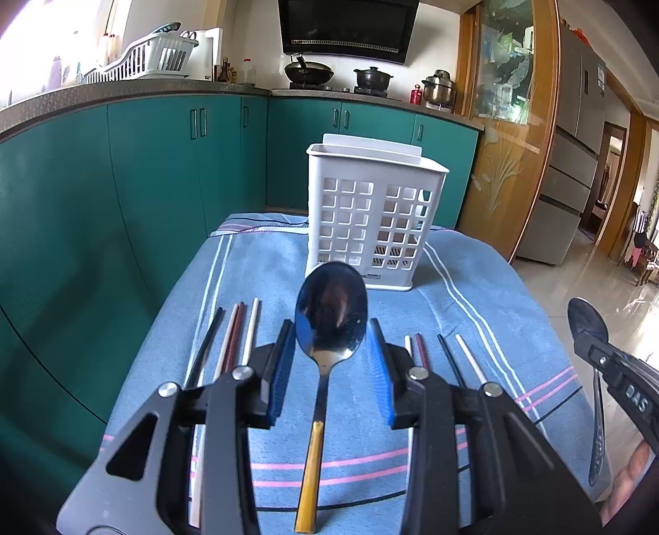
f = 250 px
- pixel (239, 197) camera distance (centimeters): 113.8
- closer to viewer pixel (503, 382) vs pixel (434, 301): pixel (503, 382)
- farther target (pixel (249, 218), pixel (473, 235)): pixel (473, 235)
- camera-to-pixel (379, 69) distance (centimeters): 143.6
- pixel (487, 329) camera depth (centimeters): 25.5
